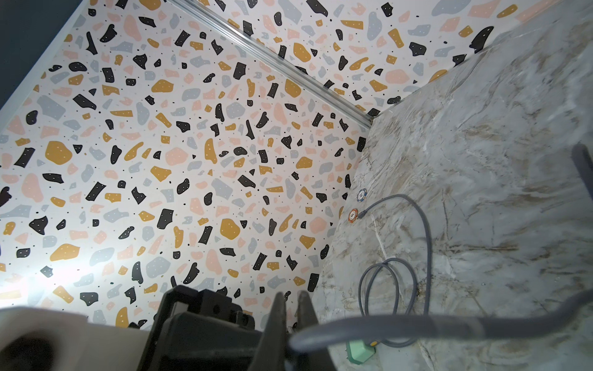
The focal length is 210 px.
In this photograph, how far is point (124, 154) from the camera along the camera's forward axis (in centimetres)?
60.4

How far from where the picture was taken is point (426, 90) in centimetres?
54.1

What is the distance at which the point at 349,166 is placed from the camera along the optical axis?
2.550ft

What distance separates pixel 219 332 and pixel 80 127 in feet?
2.513

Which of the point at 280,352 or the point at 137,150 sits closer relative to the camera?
the point at 280,352

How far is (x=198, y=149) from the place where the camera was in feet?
2.152

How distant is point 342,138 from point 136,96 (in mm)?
678

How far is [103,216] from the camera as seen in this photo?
0.577m

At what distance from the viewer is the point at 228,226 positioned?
2.151ft

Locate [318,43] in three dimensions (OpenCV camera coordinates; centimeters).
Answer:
(7.7, -38.0, 60.3)

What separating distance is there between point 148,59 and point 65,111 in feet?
0.847

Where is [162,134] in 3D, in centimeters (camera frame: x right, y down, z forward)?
(-39.4, -14.2, 63.3)

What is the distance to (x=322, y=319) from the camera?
1.718 ft

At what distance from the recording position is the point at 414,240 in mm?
377

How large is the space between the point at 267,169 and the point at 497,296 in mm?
588

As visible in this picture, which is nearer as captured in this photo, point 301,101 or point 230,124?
point 230,124

